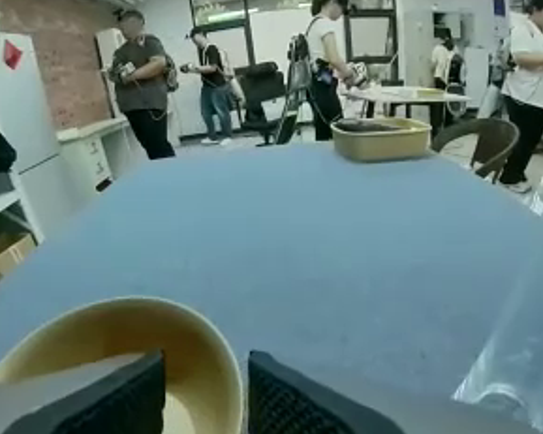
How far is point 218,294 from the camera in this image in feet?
0.748

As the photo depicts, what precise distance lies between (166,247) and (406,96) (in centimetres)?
200.8

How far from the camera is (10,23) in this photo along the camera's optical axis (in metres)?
1.550

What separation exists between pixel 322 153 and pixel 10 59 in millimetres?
1859

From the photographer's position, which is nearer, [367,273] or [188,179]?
[367,273]

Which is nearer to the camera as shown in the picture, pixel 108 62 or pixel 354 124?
pixel 354 124

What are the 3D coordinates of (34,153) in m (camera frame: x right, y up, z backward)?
(-1.462, 0.414, -1.364)

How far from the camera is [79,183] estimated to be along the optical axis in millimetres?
1996

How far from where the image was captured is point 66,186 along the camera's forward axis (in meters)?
1.726

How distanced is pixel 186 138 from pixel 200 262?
4774 millimetres

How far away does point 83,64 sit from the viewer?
275.6 cm

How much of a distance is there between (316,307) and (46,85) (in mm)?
3266

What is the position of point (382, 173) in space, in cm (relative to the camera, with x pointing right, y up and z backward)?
(17.6, 6.7, -44.8)

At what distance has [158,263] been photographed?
264mm

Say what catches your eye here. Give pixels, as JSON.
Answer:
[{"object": "bowl", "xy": [198, 412]}]

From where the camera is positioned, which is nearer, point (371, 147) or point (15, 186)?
point (371, 147)

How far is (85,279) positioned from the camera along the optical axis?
23.8 cm

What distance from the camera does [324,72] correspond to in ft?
5.651
